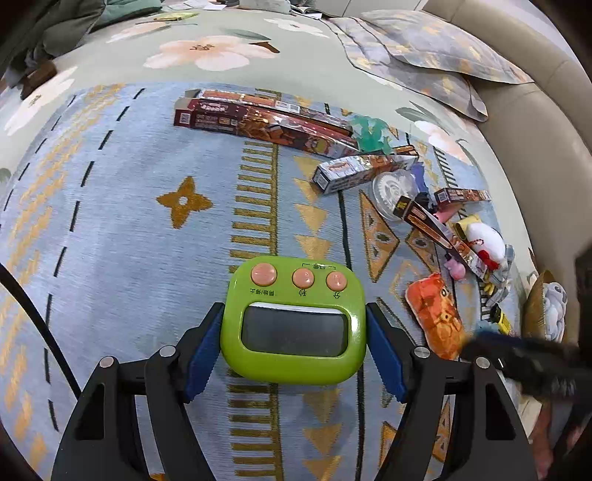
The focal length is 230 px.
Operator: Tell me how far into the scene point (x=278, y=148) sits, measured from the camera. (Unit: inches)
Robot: About 7.2 inches from the camera.
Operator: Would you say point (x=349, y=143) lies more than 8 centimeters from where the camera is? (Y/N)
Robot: Y.
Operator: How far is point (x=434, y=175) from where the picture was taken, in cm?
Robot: It's roughly 25.7 centimeters from the lens.
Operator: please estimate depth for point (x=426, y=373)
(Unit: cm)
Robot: About 6.0 centimeters from the camera.
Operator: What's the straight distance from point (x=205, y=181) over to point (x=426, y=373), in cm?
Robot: Looks like 17.0 centimeters.
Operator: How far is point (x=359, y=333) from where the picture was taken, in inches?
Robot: The camera is 3.9 inches from point (x=359, y=333).
